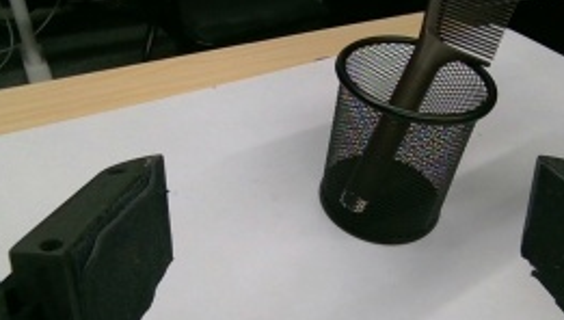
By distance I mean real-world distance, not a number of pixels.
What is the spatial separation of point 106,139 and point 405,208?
0.220 metres

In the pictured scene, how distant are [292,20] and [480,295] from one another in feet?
3.122

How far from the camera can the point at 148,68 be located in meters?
0.474

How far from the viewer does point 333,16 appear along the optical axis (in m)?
1.277

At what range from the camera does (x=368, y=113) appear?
0.241m

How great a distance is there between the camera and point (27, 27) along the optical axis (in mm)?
1508

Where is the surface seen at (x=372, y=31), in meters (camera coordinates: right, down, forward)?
(0.113, -0.158, 0.578)

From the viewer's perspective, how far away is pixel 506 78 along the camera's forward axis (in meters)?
0.472

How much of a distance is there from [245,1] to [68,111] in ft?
2.627

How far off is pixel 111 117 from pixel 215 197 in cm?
12.0

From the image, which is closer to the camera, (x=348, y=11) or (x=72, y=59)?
(x=348, y=11)

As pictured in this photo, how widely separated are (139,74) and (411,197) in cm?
30.7

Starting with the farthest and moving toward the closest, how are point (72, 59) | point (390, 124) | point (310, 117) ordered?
1. point (72, 59)
2. point (310, 117)
3. point (390, 124)

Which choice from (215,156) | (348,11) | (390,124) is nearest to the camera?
(390,124)

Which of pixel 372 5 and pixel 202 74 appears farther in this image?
pixel 372 5

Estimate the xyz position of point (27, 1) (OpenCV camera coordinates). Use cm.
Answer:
(-81.8, -51.1, 159.9)

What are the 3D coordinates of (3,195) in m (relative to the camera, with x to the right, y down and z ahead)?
(-0.171, 0.023, 0.302)

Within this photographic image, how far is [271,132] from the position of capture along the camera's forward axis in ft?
1.218

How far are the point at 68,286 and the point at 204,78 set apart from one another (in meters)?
0.410

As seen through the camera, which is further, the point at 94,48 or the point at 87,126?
the point at 94,48

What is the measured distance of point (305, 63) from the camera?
1.508 feet

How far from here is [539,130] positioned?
1.323ft

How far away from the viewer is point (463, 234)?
30.1cm
